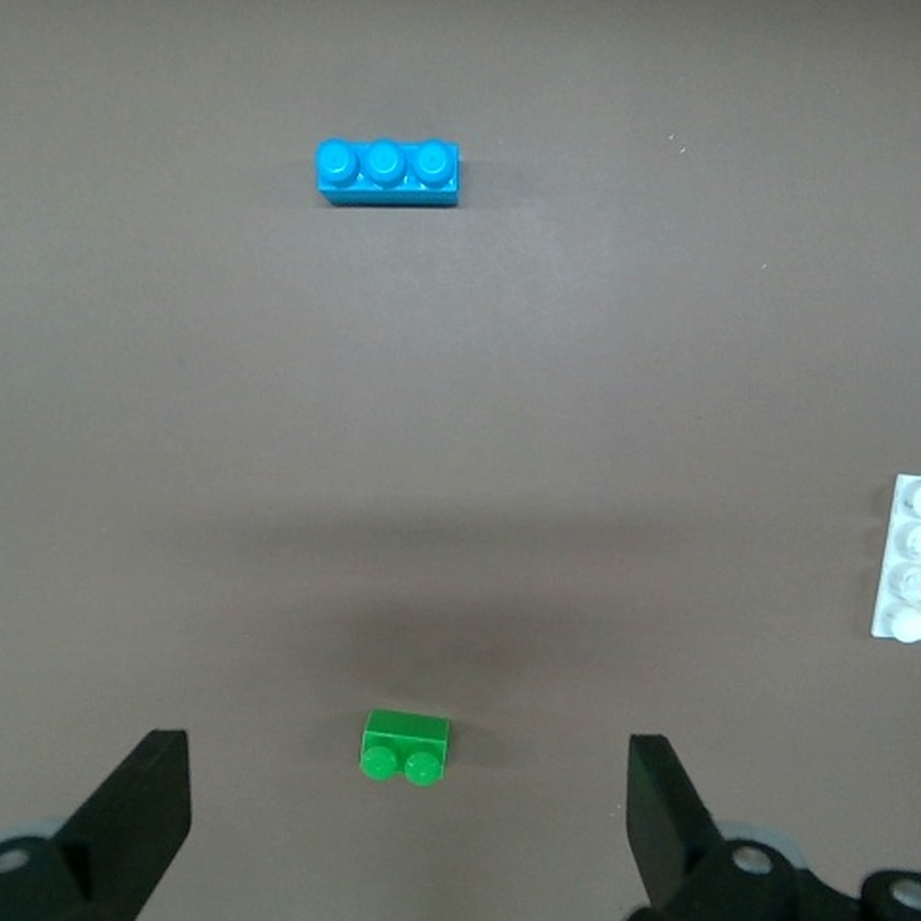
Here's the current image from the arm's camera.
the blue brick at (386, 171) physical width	43 millimetres
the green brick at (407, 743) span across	43 millimetres
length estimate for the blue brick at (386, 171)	92 millimetres
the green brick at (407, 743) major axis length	61 millimetres
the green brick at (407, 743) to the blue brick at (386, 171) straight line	404 millimetres
